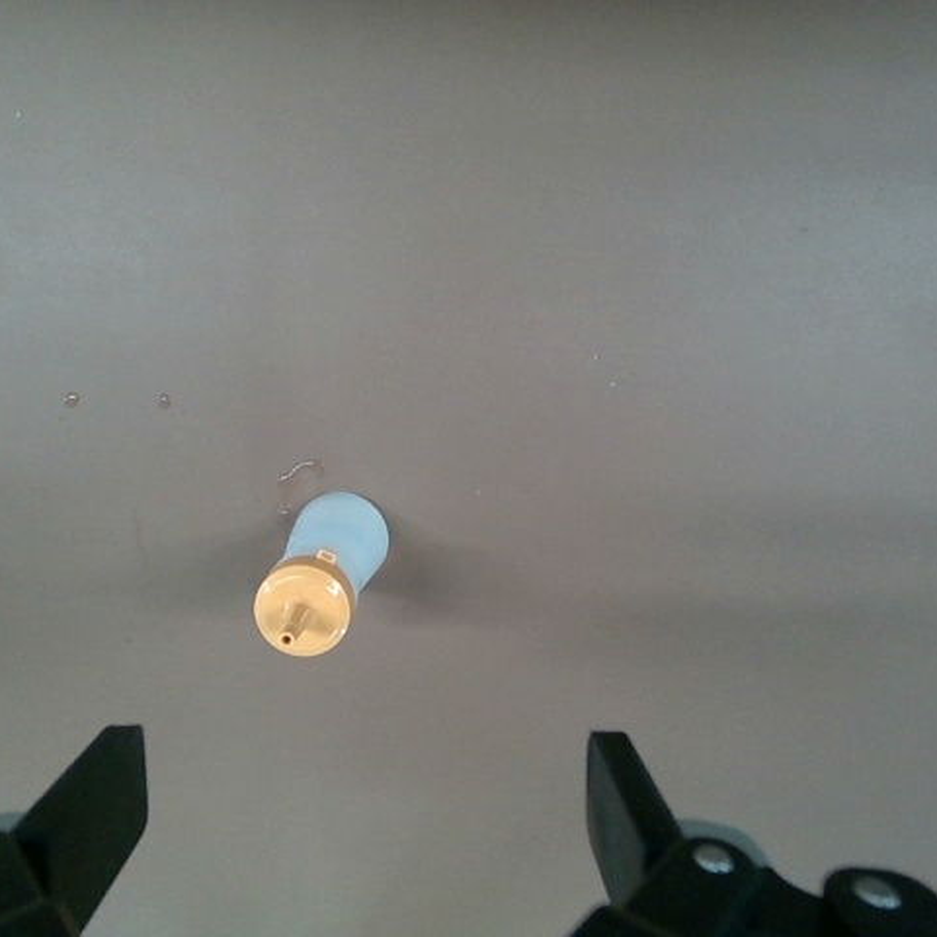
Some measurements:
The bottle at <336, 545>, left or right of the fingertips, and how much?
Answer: Left by 38 mm.
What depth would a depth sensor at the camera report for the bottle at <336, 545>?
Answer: Approx. 456 mm.
